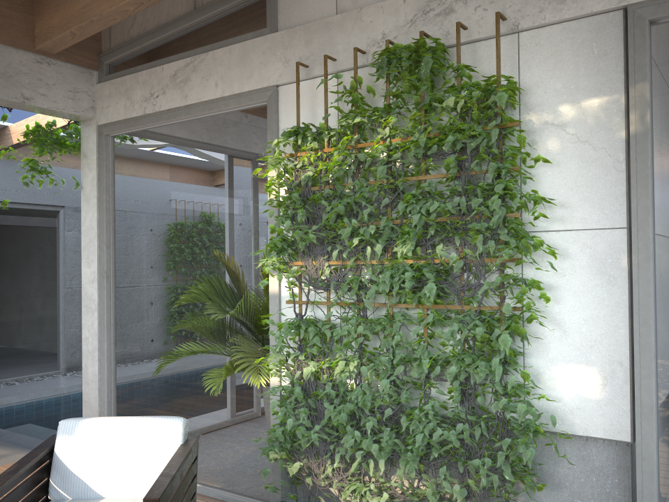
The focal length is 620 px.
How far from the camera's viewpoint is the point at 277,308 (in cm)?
382

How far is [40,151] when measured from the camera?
482cm

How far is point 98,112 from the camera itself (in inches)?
191

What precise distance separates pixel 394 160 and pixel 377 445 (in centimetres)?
145

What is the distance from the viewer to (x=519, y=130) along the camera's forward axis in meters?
2.87

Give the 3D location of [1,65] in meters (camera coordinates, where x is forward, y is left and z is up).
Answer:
(4.30, 2.29, 1.28)

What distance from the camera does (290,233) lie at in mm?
3558

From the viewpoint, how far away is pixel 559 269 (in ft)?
9.03

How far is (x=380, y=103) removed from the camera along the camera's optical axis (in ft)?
11.3

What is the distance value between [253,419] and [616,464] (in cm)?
216

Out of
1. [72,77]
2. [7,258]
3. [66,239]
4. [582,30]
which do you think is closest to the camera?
[582,30]

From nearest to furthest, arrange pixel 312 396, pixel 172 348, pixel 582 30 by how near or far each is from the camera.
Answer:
pixel 582 30 → pixel 312 396 → pixel 172 348

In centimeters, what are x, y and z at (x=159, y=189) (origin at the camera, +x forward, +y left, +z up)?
(452, 127, 45)

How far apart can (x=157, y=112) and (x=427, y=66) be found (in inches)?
89.7

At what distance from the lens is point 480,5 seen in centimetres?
307

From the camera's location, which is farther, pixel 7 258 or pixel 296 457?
pixel 7 258

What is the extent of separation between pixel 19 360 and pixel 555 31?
8.39 meters

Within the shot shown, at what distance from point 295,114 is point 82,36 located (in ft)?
5.68

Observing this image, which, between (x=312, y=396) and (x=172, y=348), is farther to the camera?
(x=172, y=348)

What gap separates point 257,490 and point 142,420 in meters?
1.12

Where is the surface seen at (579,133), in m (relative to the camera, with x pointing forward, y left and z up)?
(2.83, -1.12, 0.54)

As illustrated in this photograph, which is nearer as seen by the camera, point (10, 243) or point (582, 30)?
point (582, 30)

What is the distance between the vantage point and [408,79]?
3.12 m
